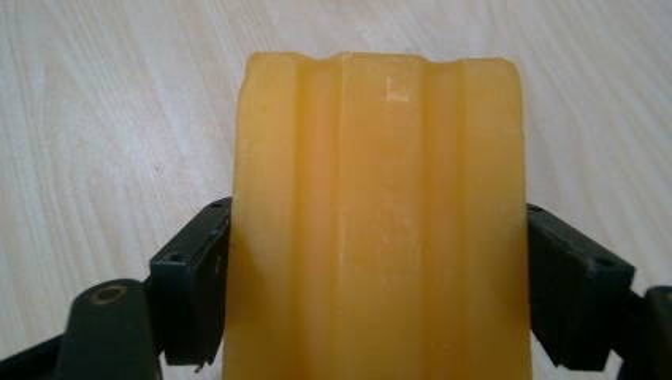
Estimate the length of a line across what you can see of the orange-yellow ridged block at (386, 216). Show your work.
Physical size ≈ 6.8 cm
Endpoints: (232, 216), (526, 216)
Size in the image = 526 − 232 = 294 px
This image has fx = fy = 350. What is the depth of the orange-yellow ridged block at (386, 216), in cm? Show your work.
Distance from the camera = focal length × physical size ÷ size in the image = 350 × 6.8 ÷ 294 = 8.1 cm
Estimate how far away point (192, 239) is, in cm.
7.1
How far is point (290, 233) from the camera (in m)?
0.078
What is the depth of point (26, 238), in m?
0.136
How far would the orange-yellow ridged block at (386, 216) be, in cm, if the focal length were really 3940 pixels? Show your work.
Distance from the camera = focal length × physical size ÷ size in the image = 3940 × 6.8 ÷ 294 = 91.1 cm
